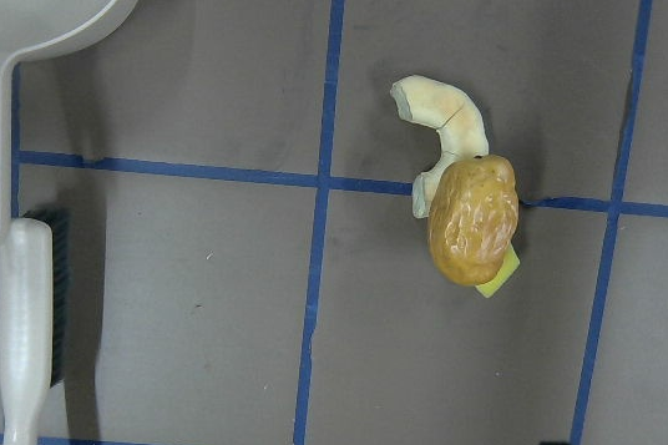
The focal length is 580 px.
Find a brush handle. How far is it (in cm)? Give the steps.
Pixel: (24, 254)
Endpoints: (0, 383), (49, 384)
Span in pixels = √((49 − 0)² + (384 − 383)²) = 49 px
Physical span ≈ 3.4 cm
Depth = focal length × physical span ÷ span in pixels = 580 × 3.4 ÷ 49 = 40.2 cm
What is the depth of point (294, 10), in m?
0.436
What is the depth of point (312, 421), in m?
0.487
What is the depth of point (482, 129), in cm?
43.0
